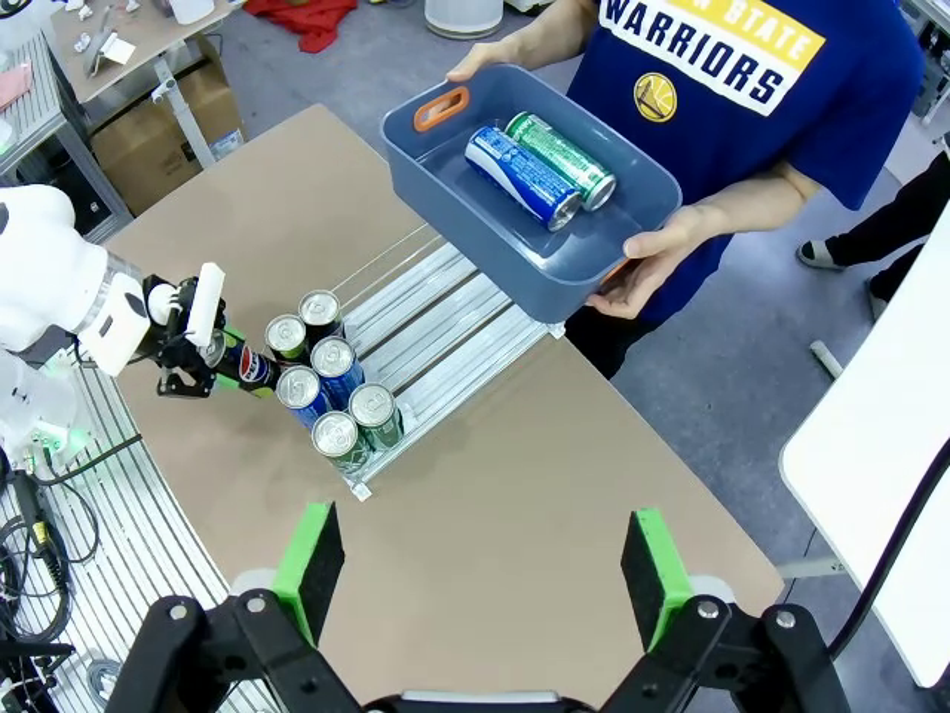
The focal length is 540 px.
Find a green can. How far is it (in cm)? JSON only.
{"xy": [374, 409], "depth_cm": 59.1}
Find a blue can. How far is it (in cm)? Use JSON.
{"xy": [539, 189], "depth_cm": 53.5}
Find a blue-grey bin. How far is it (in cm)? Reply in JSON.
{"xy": [423, 134], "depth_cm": 57.0}
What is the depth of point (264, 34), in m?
2.334
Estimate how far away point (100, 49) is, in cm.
113.5
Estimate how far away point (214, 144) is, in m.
1.836
